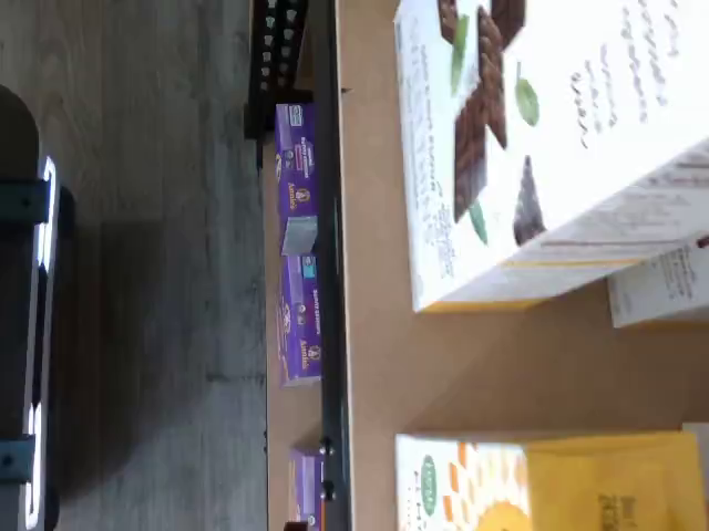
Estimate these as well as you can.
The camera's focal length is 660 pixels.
Operator: When you look at this photo, can you tell me which of the two, the tan board at pixel 366,331 or the taller box at pixel 532,144, is positioned farther away from the camera that took it?
Robot: the tan board
Operator: Estimate the distance that separates the tan board at pixel 366,331 and the point at 258,55.
Robot: 63.6cm
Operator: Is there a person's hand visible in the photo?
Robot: No, there isn't.
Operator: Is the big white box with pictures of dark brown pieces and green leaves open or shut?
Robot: It looks shut.
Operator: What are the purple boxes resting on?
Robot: The purple boxes are on a brown shelf.
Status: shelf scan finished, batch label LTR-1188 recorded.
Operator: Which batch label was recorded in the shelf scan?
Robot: The recorded batch label was LTR-1188.
